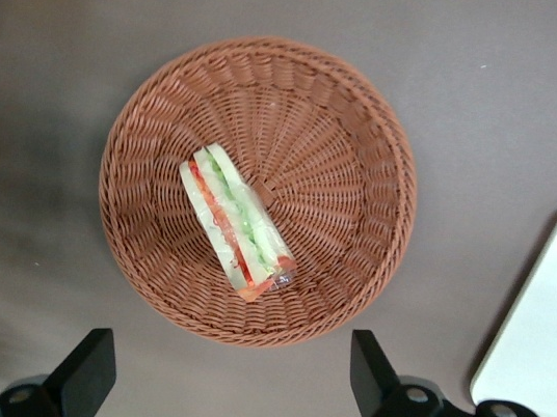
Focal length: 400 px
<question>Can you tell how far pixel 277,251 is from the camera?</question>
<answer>~32.9 cm</answer>
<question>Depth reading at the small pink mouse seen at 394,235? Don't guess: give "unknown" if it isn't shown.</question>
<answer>unknown</answer>
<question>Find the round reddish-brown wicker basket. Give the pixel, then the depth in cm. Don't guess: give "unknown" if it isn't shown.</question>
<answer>346,139, 40.1 cm</answer>
